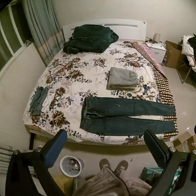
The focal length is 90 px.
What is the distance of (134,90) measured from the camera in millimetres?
856

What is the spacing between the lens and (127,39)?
61.79 inches

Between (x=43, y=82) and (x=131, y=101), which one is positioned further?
(x=43, y=82)

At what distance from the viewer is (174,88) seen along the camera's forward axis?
1394 mm

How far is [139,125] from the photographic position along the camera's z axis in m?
0.696

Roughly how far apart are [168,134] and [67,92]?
109.9cm

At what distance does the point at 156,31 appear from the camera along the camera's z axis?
1343mm

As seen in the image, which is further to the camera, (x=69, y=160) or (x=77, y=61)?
(x=77, y=61)

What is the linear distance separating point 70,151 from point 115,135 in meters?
0.707

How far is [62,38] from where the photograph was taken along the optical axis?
5.584 ft

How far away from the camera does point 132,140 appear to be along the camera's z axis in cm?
66.1

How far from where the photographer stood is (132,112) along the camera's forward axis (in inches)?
29.50

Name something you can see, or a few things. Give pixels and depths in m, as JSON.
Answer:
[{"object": "bed", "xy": [89, 72], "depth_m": 1.072}]

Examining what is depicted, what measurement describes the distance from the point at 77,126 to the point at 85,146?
43.4cm

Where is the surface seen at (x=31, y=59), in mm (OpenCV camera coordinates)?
(-1137, -655, 1176)

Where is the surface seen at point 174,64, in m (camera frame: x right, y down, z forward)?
(1.816, -0.846, 1.552)

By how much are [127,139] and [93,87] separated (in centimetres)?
59.3

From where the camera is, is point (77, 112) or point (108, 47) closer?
point (77, 112)
